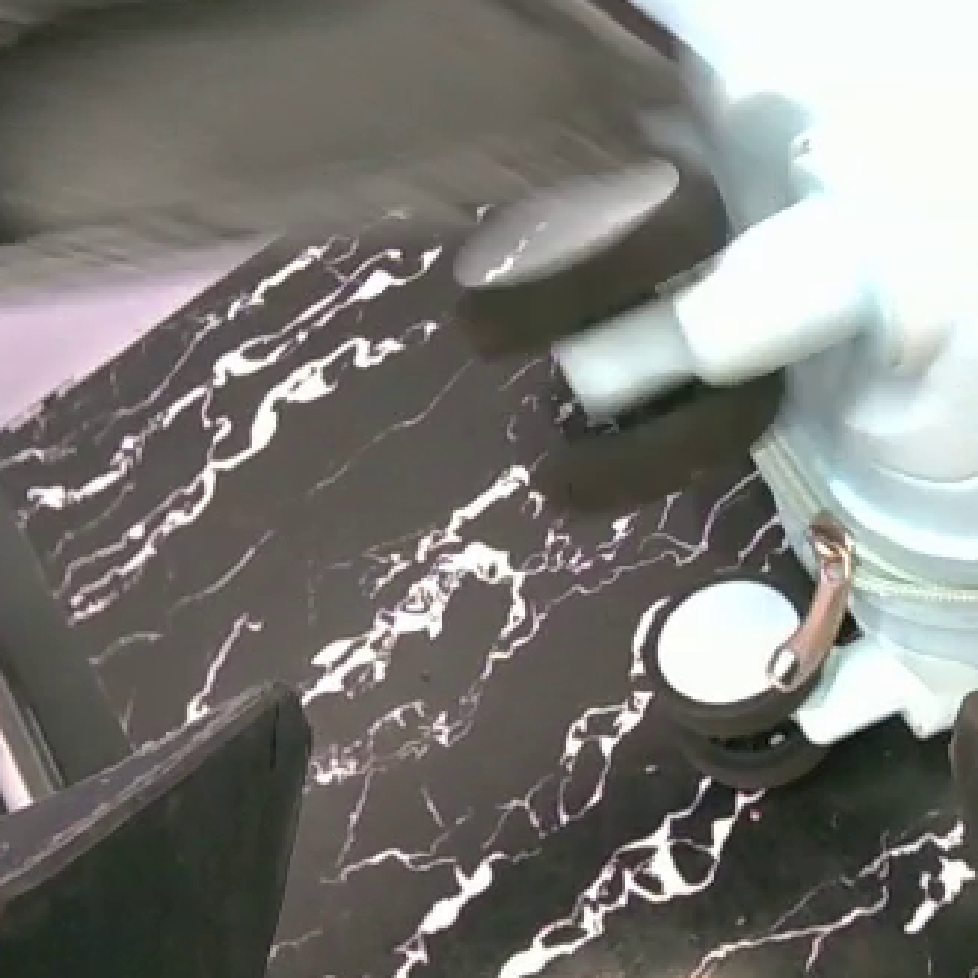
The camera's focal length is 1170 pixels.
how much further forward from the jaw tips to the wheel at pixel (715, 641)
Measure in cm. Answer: 12.9
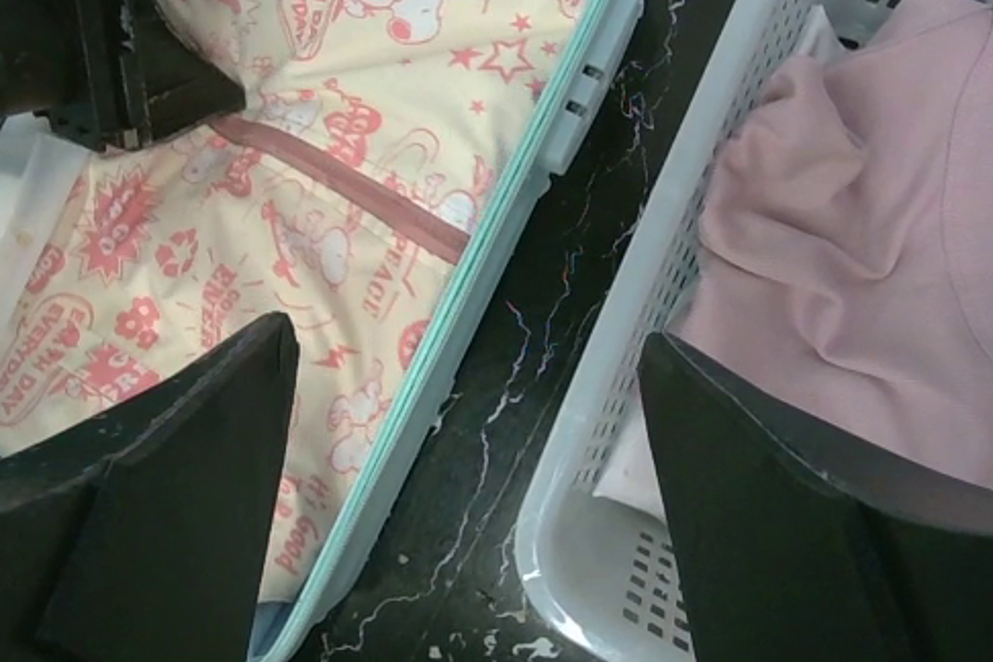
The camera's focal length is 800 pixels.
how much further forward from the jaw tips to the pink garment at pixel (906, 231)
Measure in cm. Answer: 13.8
